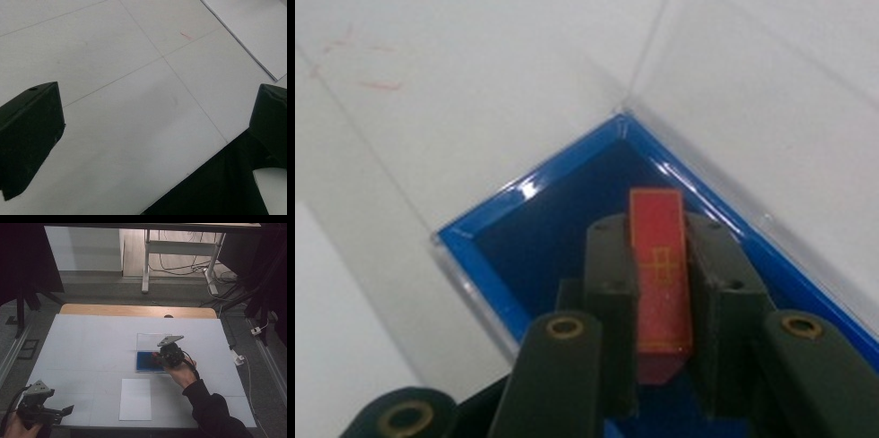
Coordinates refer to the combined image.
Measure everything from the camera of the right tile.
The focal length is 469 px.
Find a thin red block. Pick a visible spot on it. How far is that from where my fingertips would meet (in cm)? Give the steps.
Where the fingertips would meet: pixel (648, 254), depth ≈ 11.2 cm
Thin red block: pixel (663, 282), depth ≈ 9.0 cm
Forward = object depth - fingertip depth = 9.0 - 11.2 = -2.2 cm
Right of the fingertips ≈ 0.1 cm
Down from the fingertips ≈ 0.4 cm
Distance = sqrt(forward^2 + right^2 + down^2) = sqrt((-2.2)^2 + 0.1^2 + 0.4^2) = 2.2 cm
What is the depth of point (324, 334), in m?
0.154
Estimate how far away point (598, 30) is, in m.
0.223
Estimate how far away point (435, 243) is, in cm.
15.9
